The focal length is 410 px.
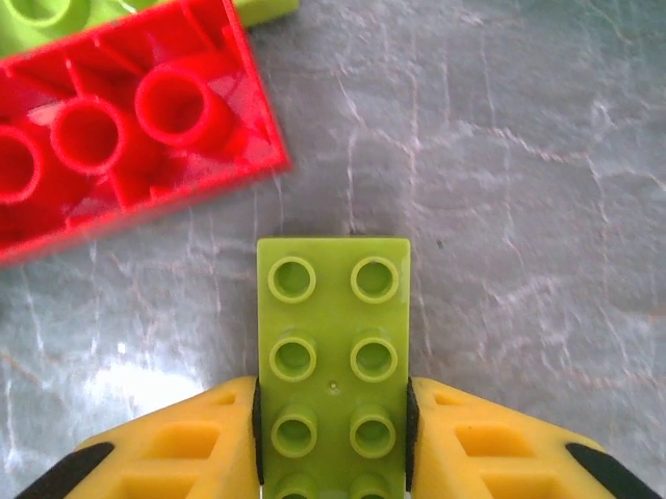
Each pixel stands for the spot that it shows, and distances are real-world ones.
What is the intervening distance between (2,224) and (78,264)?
0.017 meters

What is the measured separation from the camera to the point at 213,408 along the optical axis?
0.247 ft

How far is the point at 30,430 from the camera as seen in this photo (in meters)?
0.098

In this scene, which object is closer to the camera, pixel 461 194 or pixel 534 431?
pixel 534 431

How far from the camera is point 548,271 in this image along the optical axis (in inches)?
3.78

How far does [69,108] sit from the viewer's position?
0.231 feet

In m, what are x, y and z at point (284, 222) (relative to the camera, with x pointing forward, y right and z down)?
(0.094, -0.012, -0.005)

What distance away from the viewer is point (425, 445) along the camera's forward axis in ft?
0.244

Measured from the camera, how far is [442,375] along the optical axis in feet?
0.322

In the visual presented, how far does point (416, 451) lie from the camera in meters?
0.081

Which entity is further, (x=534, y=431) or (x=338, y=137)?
(x=338, y=137)

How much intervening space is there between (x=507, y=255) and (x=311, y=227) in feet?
0.153

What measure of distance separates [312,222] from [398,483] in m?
0.059

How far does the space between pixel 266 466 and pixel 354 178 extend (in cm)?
6.5

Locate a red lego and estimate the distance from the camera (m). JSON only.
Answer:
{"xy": [125, 146], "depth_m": 0.072}

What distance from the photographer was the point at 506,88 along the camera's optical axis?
92 millimetres

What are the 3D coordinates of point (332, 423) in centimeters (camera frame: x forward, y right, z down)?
(8.3, -0.1, 3.6)
